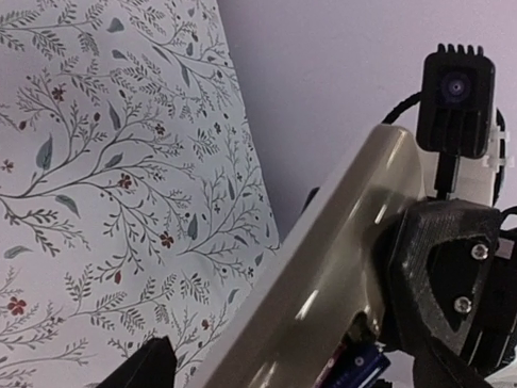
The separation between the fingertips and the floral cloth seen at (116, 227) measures 26.5 centimeters.
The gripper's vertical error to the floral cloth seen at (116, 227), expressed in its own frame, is 8.4 centimeters down.
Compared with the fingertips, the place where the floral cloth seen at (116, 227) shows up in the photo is higher.
